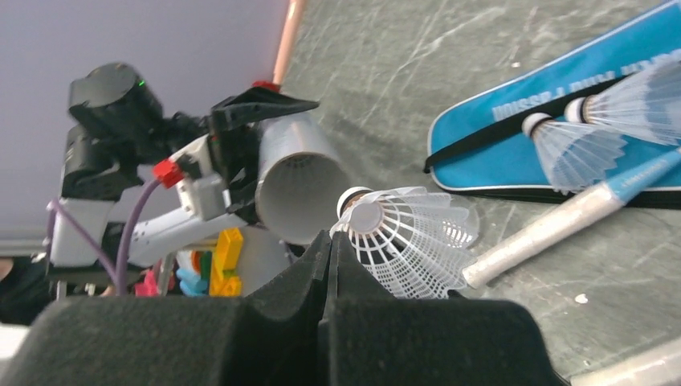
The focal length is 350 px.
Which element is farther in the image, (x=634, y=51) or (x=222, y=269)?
(x=222, y=269)

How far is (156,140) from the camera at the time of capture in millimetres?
372

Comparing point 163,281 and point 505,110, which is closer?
point 505,110

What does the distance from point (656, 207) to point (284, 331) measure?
346 mm

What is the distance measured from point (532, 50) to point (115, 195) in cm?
49.3

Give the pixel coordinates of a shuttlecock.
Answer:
[409, 237]

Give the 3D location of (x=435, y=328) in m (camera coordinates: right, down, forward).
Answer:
(0.008, 0.012, 0.031)

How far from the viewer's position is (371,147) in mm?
539

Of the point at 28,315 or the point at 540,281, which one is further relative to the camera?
the point at 28,315

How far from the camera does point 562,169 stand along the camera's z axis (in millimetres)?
287

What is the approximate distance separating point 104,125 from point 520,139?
1.369 ft

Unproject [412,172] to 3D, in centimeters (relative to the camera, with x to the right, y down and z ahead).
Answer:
(8.9, -2.6, 47.3)

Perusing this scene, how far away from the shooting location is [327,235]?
0.133 meters

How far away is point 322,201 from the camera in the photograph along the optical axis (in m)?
0.250

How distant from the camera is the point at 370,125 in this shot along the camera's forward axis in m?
0.546

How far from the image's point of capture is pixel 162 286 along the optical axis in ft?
3.931

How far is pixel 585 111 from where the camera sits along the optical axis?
0.959ft

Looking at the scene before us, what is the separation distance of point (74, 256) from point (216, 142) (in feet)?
1.058
